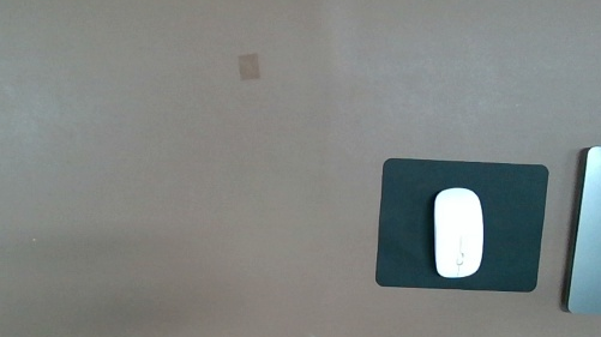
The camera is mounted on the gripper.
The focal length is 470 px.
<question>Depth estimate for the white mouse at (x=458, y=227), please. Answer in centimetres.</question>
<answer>55.9 cm</answer>
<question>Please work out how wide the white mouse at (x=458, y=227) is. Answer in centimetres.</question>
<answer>5.9 cm</answer>
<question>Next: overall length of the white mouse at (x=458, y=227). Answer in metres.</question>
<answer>0.109 m</answer>
